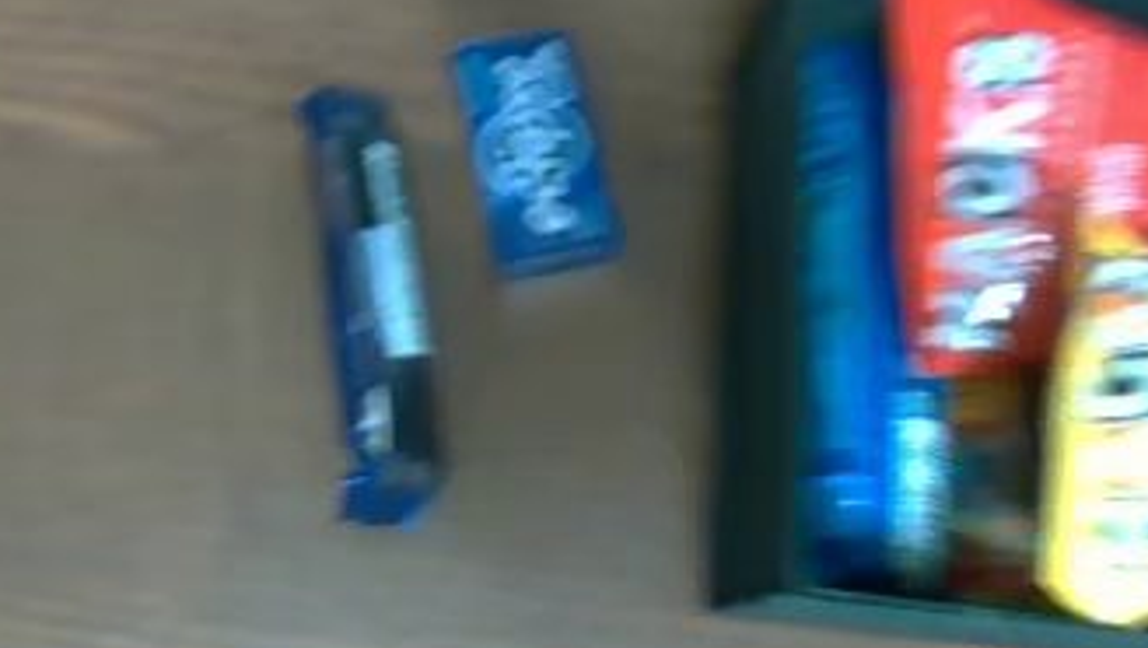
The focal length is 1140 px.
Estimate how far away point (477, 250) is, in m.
0.374
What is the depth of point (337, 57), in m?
0.398
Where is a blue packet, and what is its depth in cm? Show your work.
Pixel: (537, 162)
Edges: (512, 37), (563, 269)
Span in the image = sqrt((563 - 512)^2 + (269 - 37)^2) = 238 px
Real span ≈ 7.9 cm
Depth = focal length * real span / span in the image = 1140 * 7.9 / 238 = 37.8 cm
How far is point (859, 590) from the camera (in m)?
0.302
